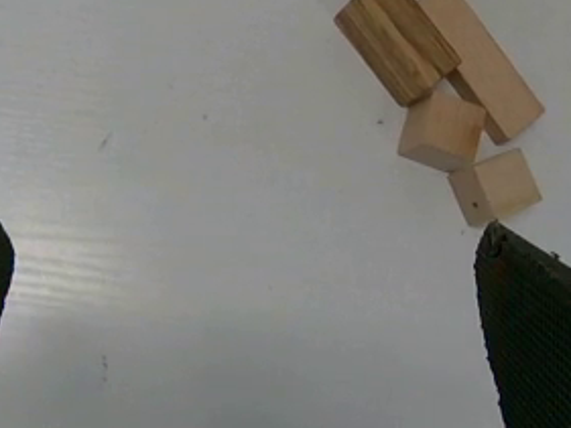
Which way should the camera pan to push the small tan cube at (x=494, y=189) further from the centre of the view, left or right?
left
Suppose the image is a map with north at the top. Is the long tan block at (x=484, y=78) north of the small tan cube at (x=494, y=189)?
yes
